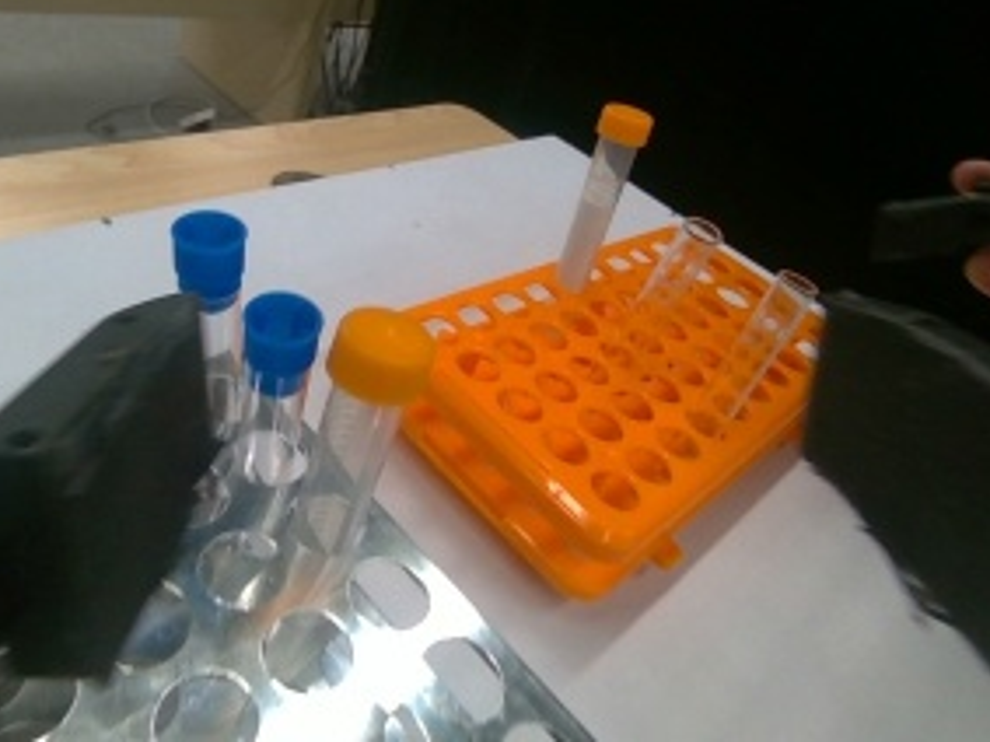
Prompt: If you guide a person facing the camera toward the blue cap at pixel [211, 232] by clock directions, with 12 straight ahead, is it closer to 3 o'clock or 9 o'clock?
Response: 3 o'clock.

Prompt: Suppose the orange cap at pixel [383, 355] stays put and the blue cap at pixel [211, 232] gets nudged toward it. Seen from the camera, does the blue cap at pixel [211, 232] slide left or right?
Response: Right.

